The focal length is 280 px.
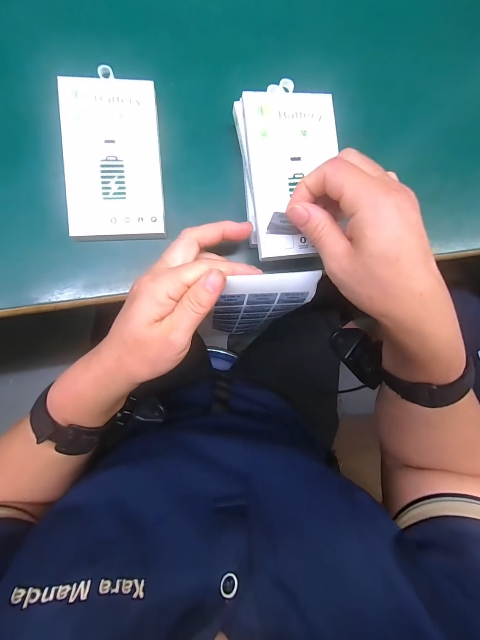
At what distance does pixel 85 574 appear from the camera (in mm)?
171

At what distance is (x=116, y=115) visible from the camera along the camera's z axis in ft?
0.774

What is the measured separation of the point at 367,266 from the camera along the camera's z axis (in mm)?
172

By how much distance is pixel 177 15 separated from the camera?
273mm

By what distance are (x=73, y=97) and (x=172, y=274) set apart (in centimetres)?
18.2

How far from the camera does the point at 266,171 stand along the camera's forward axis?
22.7 cm

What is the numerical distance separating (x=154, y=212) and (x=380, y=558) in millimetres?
308

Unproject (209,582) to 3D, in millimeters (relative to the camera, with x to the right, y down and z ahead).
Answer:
(-19, 168, 177)

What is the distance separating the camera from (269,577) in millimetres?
177

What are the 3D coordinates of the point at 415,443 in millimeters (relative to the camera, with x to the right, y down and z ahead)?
(162, 114, 255)

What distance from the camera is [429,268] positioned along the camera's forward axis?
0.171 m

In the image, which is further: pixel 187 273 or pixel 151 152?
pixel 151 152

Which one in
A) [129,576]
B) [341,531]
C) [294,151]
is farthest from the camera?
[294,151]

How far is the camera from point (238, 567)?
0.181 metres

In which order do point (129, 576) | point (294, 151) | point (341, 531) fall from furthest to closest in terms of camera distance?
point (294, 151) > point (341, 531) > point (129, 576)

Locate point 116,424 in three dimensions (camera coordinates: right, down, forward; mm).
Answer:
(-118, 100, 263)

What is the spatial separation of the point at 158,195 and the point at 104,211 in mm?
47

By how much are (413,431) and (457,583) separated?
0.332ft

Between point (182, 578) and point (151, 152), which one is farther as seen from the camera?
point (151, 152)

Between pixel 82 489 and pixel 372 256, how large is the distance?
27.1 centimetres

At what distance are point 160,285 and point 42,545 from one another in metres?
0.186

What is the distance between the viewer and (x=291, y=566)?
184 mm

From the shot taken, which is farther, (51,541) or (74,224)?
(74,224)
